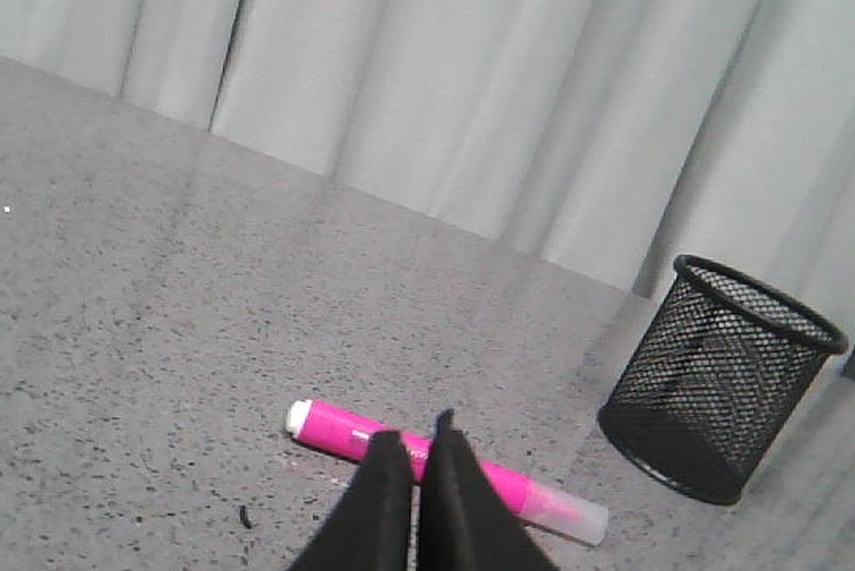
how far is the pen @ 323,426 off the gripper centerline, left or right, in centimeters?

left 3.4 centimeters

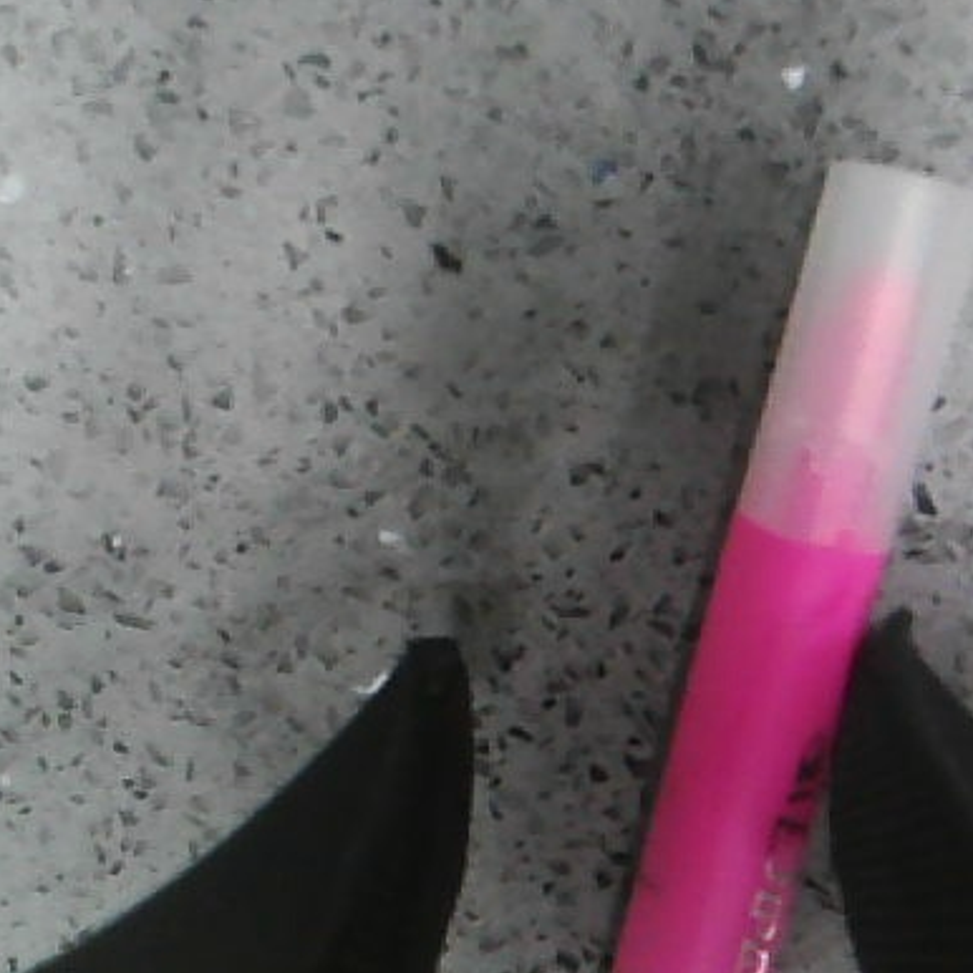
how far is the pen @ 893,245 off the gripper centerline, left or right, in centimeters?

right 2.2 centimeters

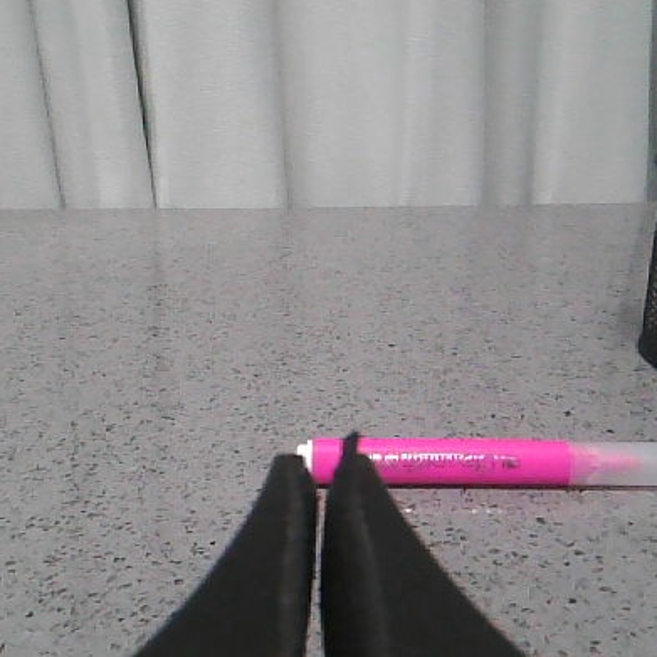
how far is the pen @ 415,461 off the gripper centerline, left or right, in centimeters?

right 3.6 centimeters

